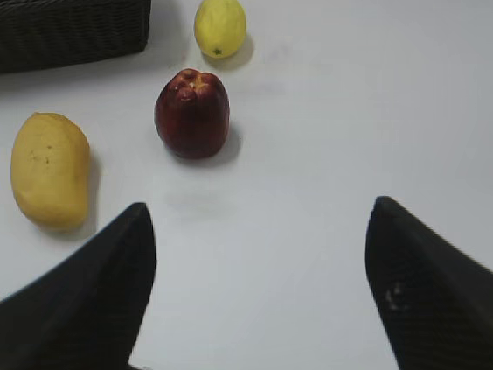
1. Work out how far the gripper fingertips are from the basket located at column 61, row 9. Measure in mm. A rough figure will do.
372 mm
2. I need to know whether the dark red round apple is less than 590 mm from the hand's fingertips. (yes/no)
Yes
